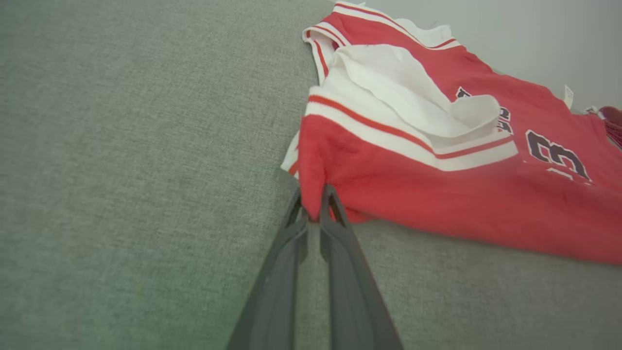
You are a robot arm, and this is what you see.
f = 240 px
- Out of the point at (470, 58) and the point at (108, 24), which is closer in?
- the point at (108, 24)
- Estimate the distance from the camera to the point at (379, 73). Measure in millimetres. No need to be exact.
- 166 millimetres
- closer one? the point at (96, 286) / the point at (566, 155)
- the point at (96, 286)
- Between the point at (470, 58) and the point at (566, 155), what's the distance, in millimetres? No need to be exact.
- 145 millimetres
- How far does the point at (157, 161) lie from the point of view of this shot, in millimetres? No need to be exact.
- 116 millimetres
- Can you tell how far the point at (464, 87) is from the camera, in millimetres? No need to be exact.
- 228 millimetres
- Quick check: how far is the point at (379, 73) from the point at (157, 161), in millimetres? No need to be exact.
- 150 millimetres
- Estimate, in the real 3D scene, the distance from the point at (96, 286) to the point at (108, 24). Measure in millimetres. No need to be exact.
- 175 millimetres
